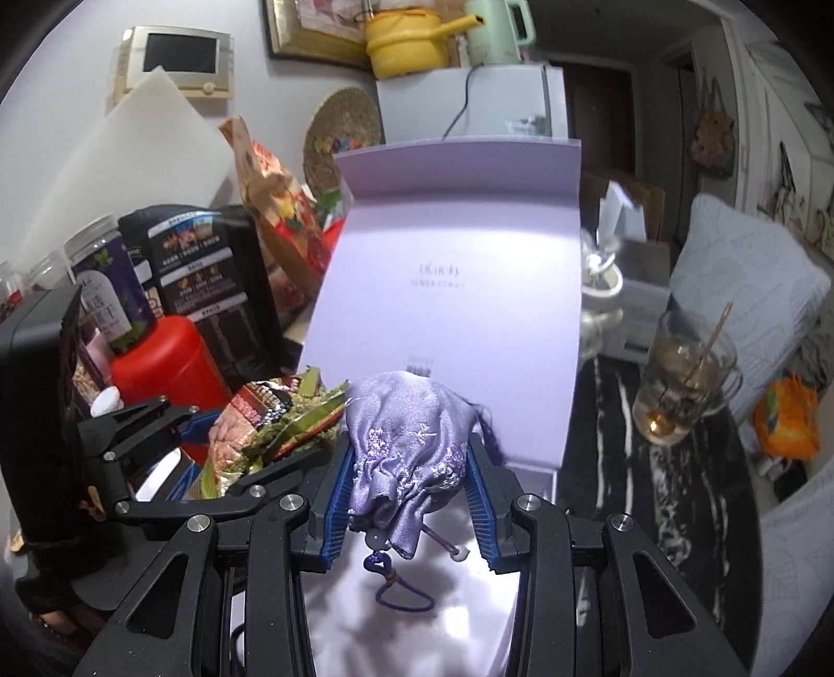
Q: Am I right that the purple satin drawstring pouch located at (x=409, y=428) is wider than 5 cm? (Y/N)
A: N
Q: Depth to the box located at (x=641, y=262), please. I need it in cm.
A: About 25.9 cm
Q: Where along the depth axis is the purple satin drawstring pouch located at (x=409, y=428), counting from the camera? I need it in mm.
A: About 106 mm
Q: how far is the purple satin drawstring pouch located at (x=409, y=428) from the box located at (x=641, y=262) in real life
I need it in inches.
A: About 12.1 in
